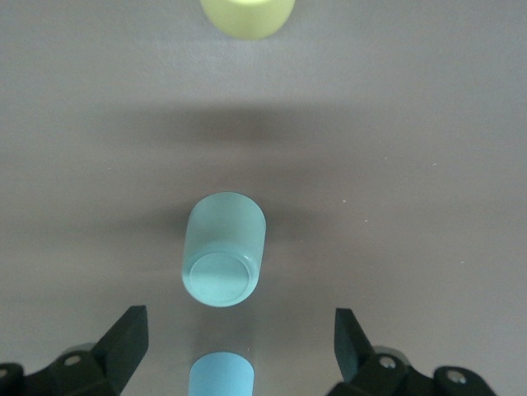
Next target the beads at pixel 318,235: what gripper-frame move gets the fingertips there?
I can't spot any beads.
